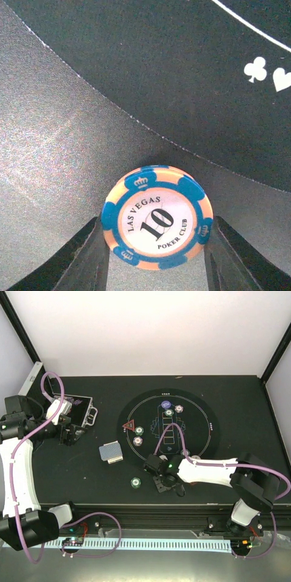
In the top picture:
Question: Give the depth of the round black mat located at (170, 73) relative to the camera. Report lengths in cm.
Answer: 8.9

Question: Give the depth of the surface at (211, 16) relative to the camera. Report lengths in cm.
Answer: 8.4

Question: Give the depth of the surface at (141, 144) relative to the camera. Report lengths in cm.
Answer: 9.8

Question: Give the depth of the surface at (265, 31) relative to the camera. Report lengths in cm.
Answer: 8.5

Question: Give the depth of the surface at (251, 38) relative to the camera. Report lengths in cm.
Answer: 8.6

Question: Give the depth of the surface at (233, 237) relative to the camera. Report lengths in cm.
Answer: 7.1

